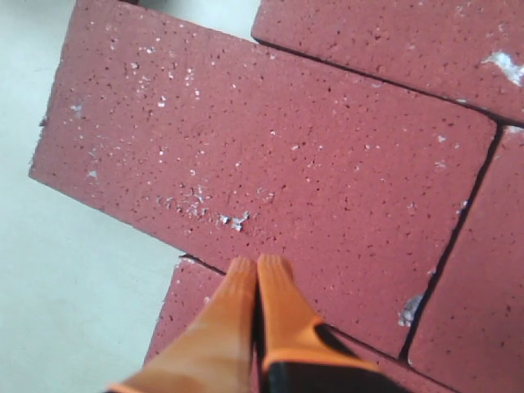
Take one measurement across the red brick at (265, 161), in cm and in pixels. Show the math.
Physical size ≈ 23.6 cm
Opposite edges: (57, 73), (447, 239)
Size in the image = √((447 − 57)² + (239 − 73)²) = 424 px
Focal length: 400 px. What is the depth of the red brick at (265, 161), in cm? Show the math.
Distance from the camera = focal length × physical size ÷ size in the image = 400 × 23.6 ÷ 424 = 22.3 cm
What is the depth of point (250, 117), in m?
0.210
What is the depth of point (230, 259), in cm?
21.6
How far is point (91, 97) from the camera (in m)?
0.241
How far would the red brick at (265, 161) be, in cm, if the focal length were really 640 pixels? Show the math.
Distance from the camera = focal length × physical size ÷ size in the image = 640 × 23.6 ÷ 424 = 35.6 cm
